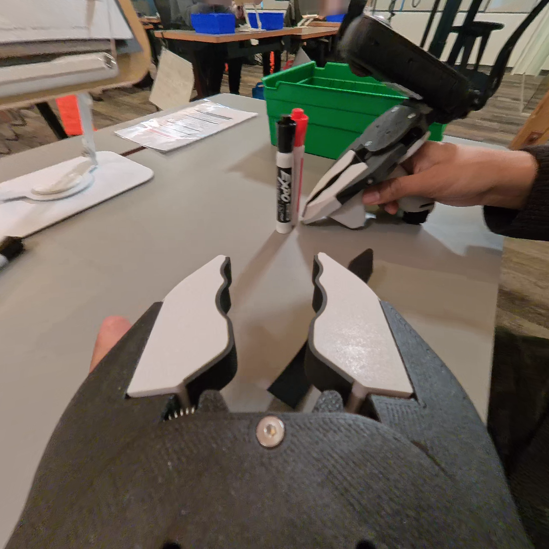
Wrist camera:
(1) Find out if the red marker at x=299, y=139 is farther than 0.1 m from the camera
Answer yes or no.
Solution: yes
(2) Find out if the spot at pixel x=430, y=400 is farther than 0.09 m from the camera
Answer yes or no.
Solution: no
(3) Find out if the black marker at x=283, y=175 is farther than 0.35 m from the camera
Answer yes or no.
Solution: no
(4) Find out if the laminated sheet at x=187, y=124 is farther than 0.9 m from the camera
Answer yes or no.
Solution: no
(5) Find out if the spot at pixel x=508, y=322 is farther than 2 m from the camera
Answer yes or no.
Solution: no
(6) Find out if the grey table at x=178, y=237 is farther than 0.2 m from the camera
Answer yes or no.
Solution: yes
